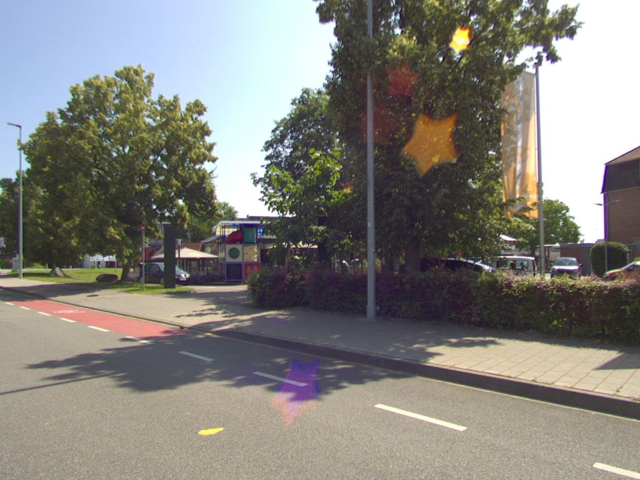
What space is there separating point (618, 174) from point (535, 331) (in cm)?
5822

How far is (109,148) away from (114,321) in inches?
528

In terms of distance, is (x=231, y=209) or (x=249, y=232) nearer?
(x=249, y=232)

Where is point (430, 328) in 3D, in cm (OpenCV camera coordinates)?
(210, 164, 896)

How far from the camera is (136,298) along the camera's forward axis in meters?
17.4

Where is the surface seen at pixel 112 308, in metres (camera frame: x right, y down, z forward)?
(-6.42, 2.06, 14.24)

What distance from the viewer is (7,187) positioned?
3695cm

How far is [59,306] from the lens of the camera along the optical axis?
604 inches

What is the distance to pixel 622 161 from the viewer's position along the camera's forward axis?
183ft

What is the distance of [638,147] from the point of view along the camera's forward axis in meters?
56.6

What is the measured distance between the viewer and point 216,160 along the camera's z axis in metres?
24.6

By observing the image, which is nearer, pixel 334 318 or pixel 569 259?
pixel 334 318

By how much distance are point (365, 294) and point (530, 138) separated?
5734 millimetres

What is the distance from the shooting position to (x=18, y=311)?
13.6 meters

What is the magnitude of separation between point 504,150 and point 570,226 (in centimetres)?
7005

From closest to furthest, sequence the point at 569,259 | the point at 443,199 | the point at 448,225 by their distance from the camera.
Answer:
the point at 443,199 < the point at 448,225 < the point at 569,259

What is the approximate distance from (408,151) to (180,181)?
1622 cm

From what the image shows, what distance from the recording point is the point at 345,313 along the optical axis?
1100 cm

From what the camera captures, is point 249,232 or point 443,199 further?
point 249,232

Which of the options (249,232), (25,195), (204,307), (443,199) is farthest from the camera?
(25,195)

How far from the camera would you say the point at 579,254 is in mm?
46566

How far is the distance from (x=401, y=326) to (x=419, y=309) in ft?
2.06

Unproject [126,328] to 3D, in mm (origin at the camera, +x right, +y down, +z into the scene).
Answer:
(-4398, 1953, 10450)
